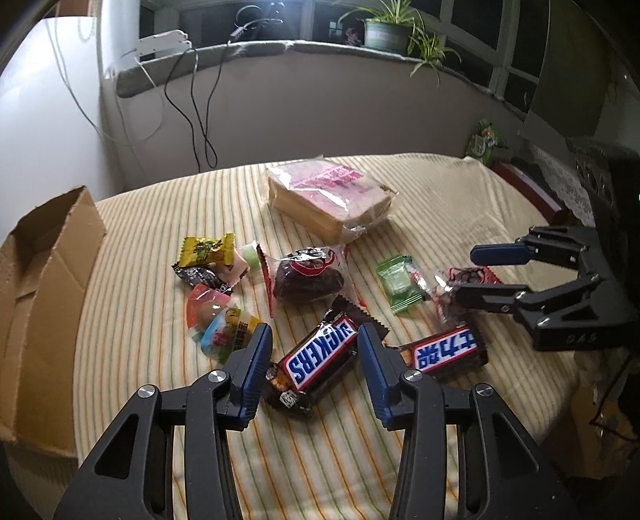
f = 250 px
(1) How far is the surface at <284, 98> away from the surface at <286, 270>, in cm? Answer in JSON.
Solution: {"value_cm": 52.8}
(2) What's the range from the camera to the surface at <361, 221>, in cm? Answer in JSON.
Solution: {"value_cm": 19.5}
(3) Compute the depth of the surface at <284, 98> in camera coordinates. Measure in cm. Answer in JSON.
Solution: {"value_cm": 48.8}
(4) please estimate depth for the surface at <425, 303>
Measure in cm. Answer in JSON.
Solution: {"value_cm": 17.7}
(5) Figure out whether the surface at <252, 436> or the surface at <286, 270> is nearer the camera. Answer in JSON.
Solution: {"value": "surface at <252, 436>"}
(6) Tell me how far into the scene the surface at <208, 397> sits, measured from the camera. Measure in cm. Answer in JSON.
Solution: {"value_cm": 6.4}
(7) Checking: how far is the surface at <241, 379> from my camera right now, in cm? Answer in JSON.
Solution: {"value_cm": 7.6}
